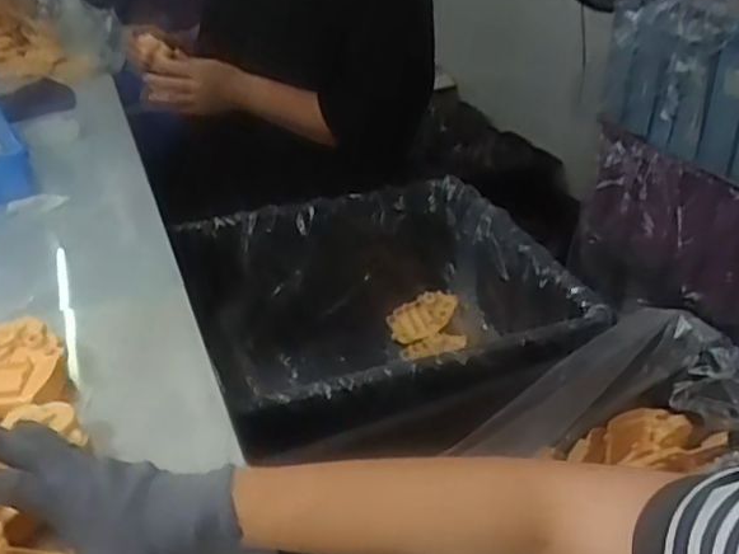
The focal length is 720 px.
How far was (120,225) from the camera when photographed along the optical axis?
110.1cm

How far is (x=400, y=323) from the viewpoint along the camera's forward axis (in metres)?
1.181

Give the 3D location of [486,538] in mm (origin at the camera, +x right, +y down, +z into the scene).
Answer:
(65, 146, 403)

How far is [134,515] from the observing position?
0.426 metres

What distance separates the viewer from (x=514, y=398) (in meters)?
0.702

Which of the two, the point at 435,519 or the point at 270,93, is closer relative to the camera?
the point at 435,519

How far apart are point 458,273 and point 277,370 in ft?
1.082

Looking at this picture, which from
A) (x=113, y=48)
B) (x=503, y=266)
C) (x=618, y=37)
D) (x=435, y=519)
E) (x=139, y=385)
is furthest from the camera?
(x=113, y=48)

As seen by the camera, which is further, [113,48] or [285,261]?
[113,48]

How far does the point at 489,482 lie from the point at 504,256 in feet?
1.911

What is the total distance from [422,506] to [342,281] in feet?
2.392

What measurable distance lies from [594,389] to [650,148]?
2.398 feet

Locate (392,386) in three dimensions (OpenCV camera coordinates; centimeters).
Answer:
(2.2, 10.8, 70.8)

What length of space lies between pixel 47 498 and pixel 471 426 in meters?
0.395

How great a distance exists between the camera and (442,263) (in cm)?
117.8

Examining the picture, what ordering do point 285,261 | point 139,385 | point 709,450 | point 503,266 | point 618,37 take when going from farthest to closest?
point 618,37 > point 285,261 > point 503,266 > point 709,450 > point 139,385

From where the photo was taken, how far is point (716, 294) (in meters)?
1.263

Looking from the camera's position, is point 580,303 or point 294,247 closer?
point 580,303

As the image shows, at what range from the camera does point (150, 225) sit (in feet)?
3.552

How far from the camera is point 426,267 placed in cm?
117.3

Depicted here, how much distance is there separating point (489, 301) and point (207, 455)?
60.3cm

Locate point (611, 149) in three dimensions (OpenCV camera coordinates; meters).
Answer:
(0.474, -0.251, 1.414)

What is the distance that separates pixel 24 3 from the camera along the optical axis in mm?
1323
